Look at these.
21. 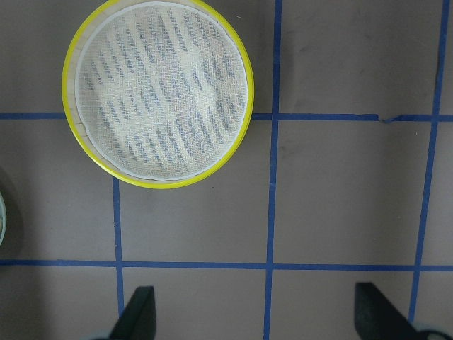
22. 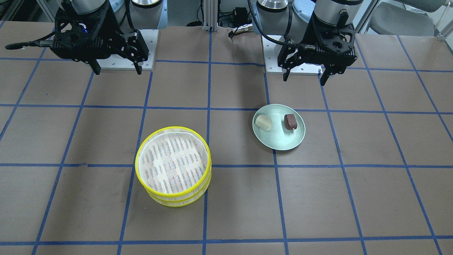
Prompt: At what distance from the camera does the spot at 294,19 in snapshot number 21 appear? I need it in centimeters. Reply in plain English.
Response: The distance between the lens and the spot at 294,19 in snapshot number 21 is 46.3 cm.

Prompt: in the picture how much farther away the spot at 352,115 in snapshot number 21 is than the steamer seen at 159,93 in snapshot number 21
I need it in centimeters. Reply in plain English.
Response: From the camera, the spot at 352,115 in snapshot number 21 is more distant than the steamer seen at 159,93 in snapshot number 21 by 8.0 cm.

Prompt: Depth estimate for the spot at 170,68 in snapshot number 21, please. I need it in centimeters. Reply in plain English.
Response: The spot at 170,68 in snapshot number 21 sits 40.0 cm from the camera.

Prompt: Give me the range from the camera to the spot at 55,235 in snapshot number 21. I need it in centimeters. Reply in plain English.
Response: The spot at 55,235 in snapshot number 21 appears at a camera distance of 52.9 cm.

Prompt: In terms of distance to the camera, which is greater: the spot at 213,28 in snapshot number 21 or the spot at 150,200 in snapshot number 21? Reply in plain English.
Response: Measured from the camera, the farther of the spot at 213,28 in snapshot number 21 and the spot at 150,200 in snapshot number 21 is the spot at 150,200 in snapshot number 21.

